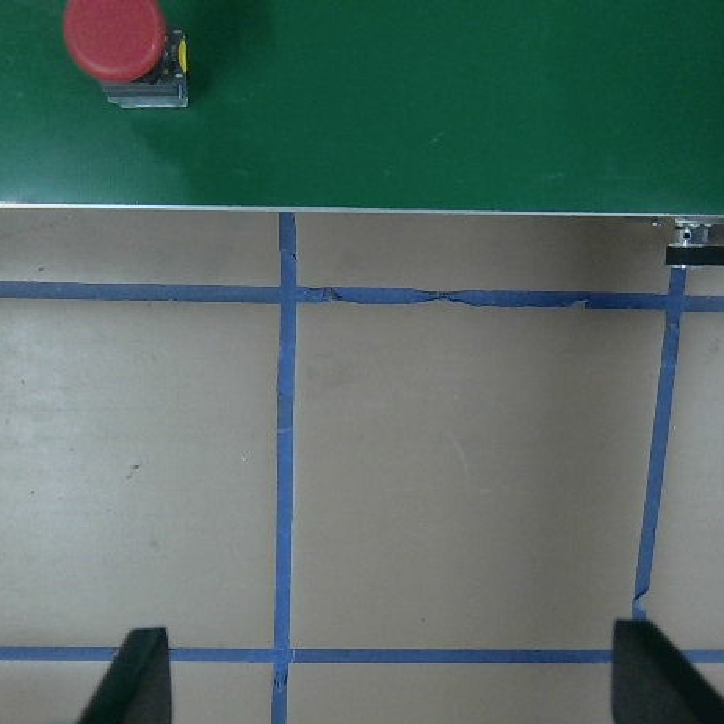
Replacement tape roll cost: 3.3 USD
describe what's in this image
A wrist camera looks down past two dark gripper fingers at a tan surface marked with a grid of blue tape, with a green panel across the top that has a red button on it.
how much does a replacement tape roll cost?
3.3 USD
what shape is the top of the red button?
Round
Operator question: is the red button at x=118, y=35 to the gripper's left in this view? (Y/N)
Y
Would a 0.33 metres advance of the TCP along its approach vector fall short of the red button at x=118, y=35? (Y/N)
N
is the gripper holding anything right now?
No, nothing
